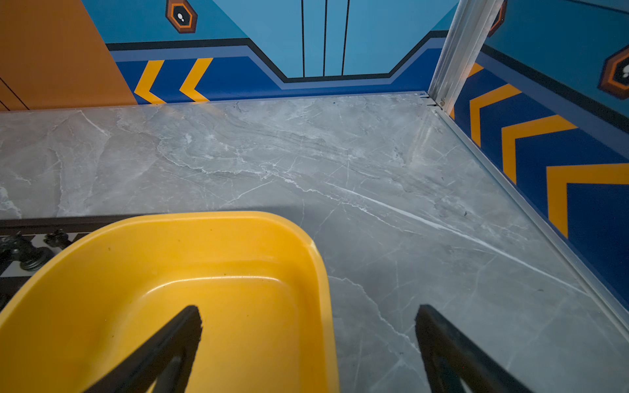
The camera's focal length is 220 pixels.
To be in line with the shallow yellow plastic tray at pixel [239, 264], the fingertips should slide 2.0 in to the left.
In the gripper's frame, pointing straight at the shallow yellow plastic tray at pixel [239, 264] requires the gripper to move down.
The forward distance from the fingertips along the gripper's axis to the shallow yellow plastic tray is 2.8 in.
